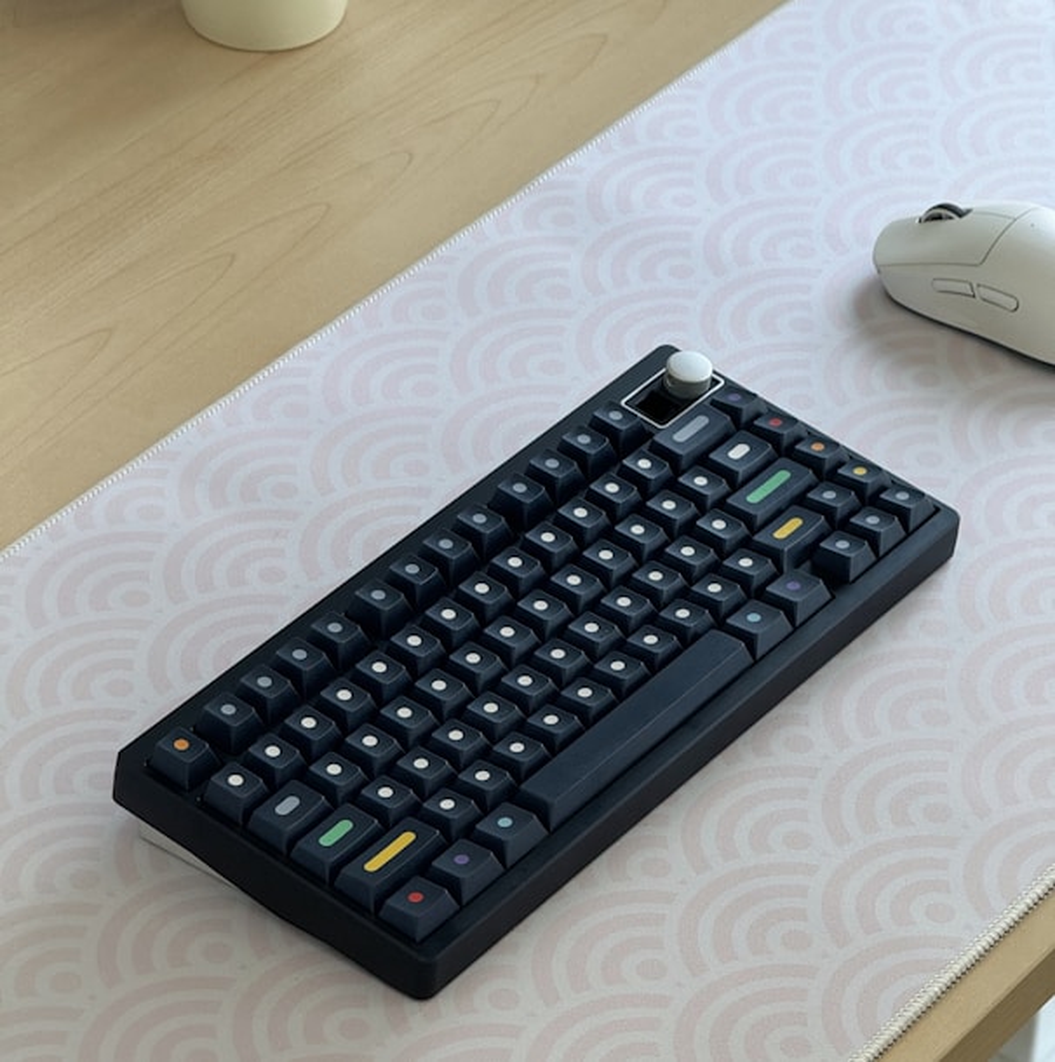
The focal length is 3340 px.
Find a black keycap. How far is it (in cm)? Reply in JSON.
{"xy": [632, 728], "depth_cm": 121.4}
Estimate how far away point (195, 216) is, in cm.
149.3
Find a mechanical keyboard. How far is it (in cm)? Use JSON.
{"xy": [531, 667], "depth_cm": 123.2}
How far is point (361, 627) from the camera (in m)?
1.249
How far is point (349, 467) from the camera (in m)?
1.361
